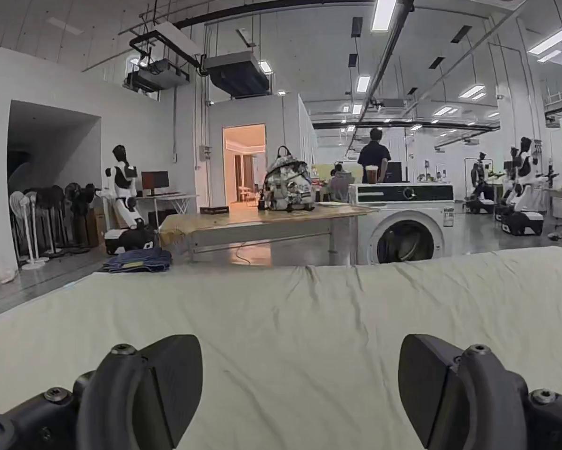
Who's closer to the camera, point 103,257 or point 291,22? Reply in plain English.

Point 103,257 is in front.

Who's closer to the camera, point 120,279 or point 499,379? Reply in plain English.

Point 499,379 is the nearer one.

i need the depth for point 488,383
Reply in plain English.

I'd say 0.06 m.

distance from camera to point 234,159? Reply in plain English.

The camera is 7.06 m from point 234,159.

Distance of point 459,21 from the lens? Reply in plain English.

It's about 4.69 m away.

Distance of point 234,159 relative to point 103,257? Reply in plain English.

It comes to 4.49 m.

Calculate the distance from point 291,22 to point 459,21. Reply in plain English.

Around 4.60 m, point to point.

If you stretched a string from point 120,279 straight to point 488,383, how long would it be? Reply in plain English.

About 0.97 m apart.

